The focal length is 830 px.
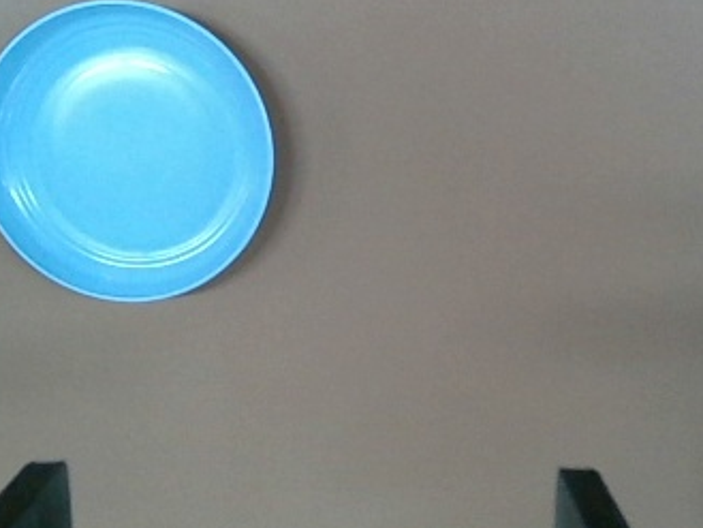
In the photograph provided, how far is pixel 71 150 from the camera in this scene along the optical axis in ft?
1.832

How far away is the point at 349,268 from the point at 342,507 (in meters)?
0.184

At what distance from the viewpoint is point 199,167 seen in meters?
0.555

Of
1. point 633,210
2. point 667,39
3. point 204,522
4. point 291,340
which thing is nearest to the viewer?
point 667,39

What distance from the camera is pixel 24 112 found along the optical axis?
0.549 m

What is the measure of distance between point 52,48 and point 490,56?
0.939ft

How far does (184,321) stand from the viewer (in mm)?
595

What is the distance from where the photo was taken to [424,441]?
610 millimetres

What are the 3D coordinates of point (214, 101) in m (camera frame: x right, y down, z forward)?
(-0.090, -0.107, 0.542)

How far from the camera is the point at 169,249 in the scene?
57.1 centimetres

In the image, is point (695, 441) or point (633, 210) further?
point (695, 441)

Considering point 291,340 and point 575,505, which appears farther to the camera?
point 291,340

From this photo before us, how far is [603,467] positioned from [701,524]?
8.7 centimetres

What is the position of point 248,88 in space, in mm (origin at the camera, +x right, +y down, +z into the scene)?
(-66, -113, 527)

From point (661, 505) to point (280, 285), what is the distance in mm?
321

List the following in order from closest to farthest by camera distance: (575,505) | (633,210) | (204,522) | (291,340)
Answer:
(575,505) → (633,210) → (291,340) → (204,522)

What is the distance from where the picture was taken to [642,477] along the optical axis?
0.608 meters

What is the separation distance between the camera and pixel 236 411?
0.612 metres

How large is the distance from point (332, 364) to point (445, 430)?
9.5 centimetres

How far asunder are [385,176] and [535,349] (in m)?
0.162

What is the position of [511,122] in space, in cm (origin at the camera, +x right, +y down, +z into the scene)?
(10.6, -9.4, 54.1)

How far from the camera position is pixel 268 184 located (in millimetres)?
540

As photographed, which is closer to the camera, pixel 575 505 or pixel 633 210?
pixel 575 505
